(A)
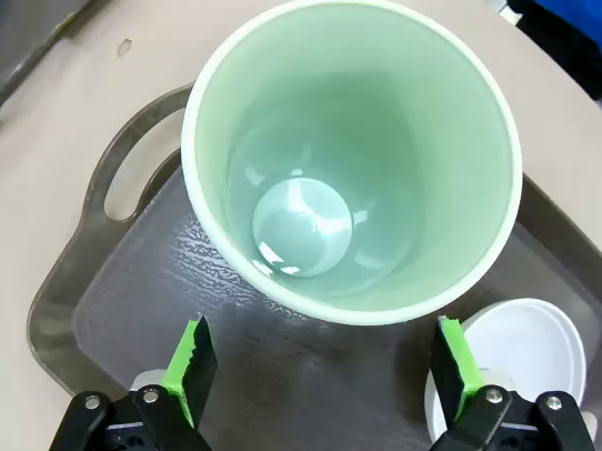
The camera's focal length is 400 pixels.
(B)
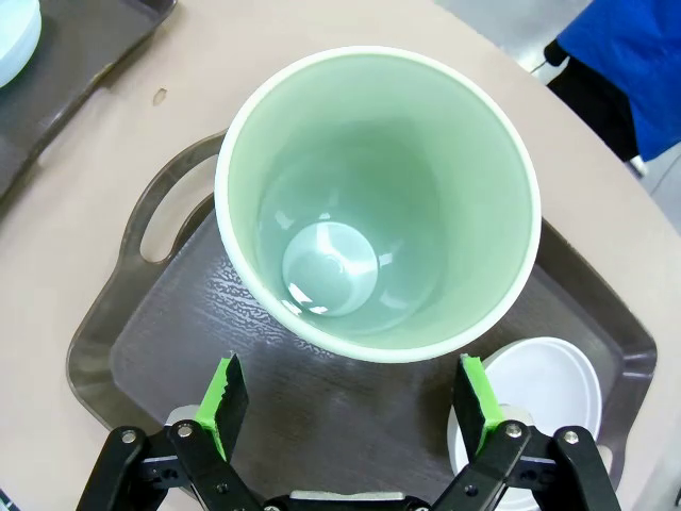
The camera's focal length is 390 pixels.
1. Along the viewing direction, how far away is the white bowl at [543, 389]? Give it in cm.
24.0 centimeters.
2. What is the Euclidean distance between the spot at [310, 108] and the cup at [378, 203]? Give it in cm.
8.2 centimeters.
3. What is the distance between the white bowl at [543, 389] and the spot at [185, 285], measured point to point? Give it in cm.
25.5 centimeters.
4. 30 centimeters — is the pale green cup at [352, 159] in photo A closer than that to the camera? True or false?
True.
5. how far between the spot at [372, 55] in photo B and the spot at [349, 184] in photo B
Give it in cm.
8.7 centimeters.
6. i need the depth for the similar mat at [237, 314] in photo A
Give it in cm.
24.1 centimeters.
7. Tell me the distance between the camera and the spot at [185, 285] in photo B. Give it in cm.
23.7 centimeters.
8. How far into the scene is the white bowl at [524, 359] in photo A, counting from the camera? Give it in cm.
23.4 centimeters.
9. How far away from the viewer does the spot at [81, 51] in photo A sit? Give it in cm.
25.9 centimeters.
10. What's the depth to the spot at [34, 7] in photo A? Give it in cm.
25.6 centimeters.
